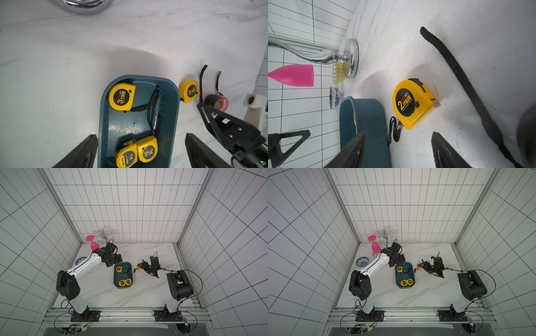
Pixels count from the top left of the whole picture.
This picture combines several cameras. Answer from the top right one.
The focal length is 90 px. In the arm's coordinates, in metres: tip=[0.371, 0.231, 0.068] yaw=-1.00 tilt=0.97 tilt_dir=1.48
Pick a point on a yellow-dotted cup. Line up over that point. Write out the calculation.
Yellow-dotted cup: at (338, 72)
Going straight down, the gripper lands at: (428, 125)
Offset right in the picture ≈ -0.416 m
Offset up in the picture ≈ 0.119 m
Picture right, in the arm's axes = (cos(yaw), sin(yaw)) = (cos(-1.00), sin(-1.00)) = (0.540, -0.841)
Picture up, in the arm's axes = (-sin(yaw), cos(yaw)) = (0.841, 0.540)
Move = offset right * picture right + offset up * picture up = -0.416 * (0.540, -0.841) + 0.119 * (0.841, 0.540) = (-0.125, 0.414) m
Goal = tip + move = (0.371, 0.231) + (-0.125, 0.414) = (0.246, 0.645) m
Length of the move = sqrt((-0.125)^2 + 0.414^2) = 0.432 m
Lined up before moving (within 0.02 m)? 0.432 >= 0.02, so no
